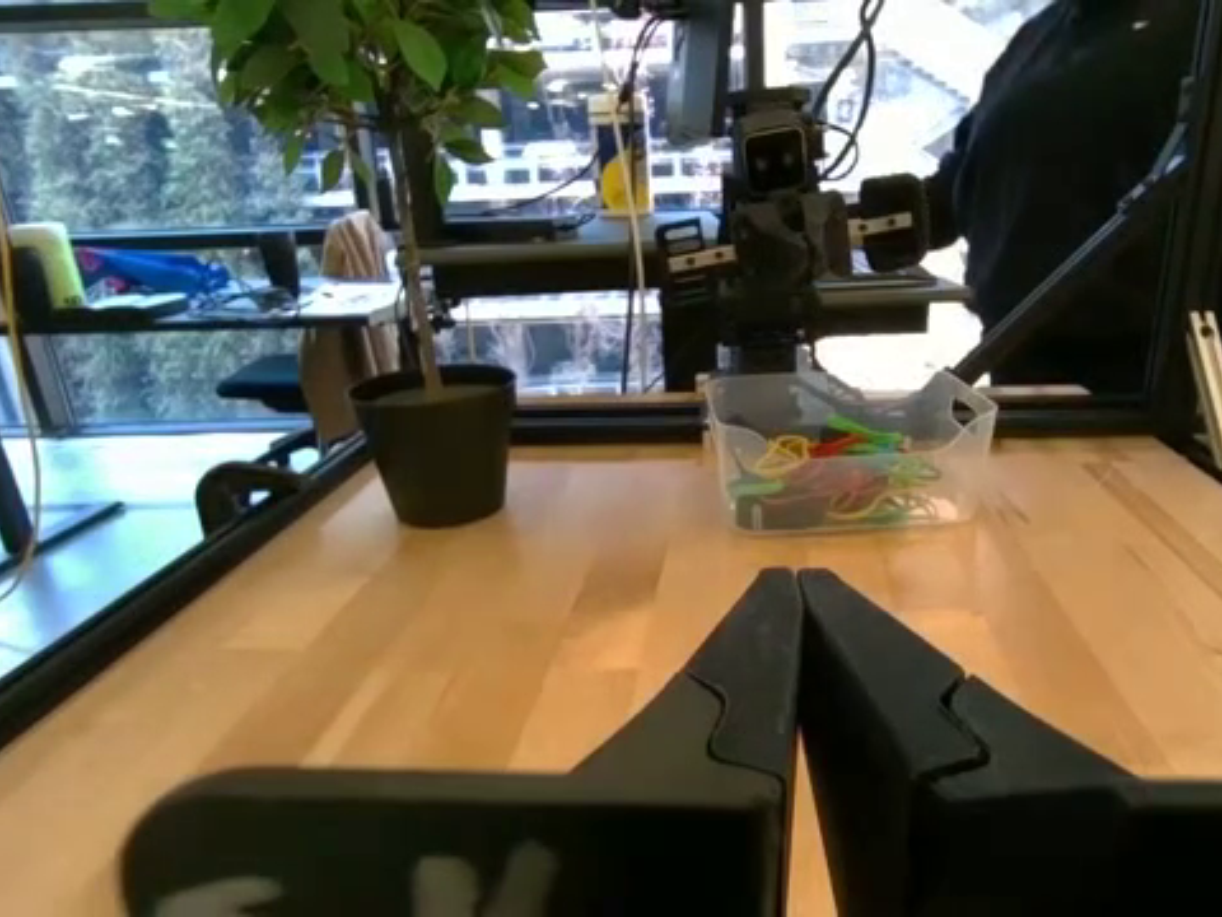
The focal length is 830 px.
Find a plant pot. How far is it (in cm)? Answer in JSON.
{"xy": [436, 436], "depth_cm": 57.3}
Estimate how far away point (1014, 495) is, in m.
0.64
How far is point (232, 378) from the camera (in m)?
2.99
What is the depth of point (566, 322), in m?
3.21
